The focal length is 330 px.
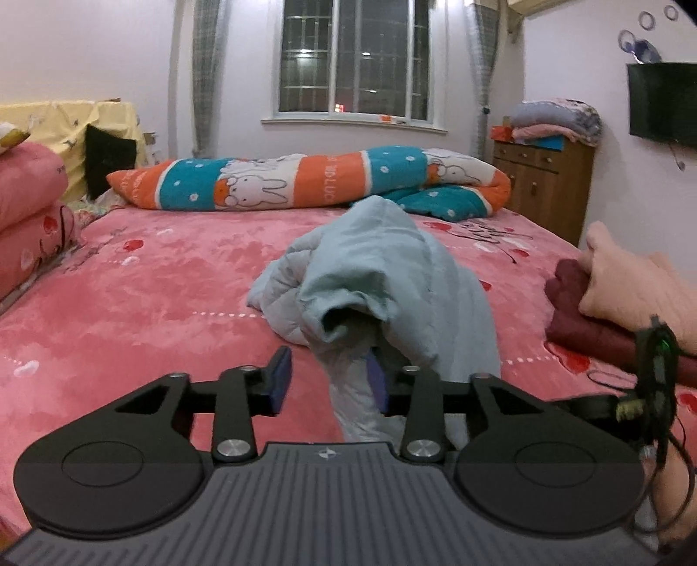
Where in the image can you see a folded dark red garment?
(574,314)

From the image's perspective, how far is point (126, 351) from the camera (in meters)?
0.408

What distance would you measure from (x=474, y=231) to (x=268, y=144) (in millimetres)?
1948

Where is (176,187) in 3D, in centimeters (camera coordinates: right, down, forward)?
(-58.1, -32.4, 106.3)

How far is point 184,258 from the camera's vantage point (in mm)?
708

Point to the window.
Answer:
[355,60]

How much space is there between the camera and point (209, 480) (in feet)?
0.163

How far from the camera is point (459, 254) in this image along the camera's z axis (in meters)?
0.751

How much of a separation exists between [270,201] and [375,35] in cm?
205.2

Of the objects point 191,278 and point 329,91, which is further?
point 329,91

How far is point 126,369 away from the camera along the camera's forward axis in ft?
1.214

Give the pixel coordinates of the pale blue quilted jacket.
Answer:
(374,278)

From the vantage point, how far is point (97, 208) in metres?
1.089

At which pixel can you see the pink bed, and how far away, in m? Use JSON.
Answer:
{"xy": [152, 296], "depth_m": 0.551}

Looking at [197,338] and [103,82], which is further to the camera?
[103,82]

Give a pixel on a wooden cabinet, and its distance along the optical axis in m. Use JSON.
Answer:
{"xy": [544, 183], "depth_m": 1.512}

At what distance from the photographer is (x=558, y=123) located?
4.085 feet

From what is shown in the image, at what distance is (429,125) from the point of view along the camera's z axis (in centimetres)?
229.6

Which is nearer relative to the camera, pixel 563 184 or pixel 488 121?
pixel 563 184

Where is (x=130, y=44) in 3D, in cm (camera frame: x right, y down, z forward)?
(-131.3, -149.2, 136.7)

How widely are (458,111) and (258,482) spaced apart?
2.692 meters

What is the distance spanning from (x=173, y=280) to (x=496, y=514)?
67.6 centimetres
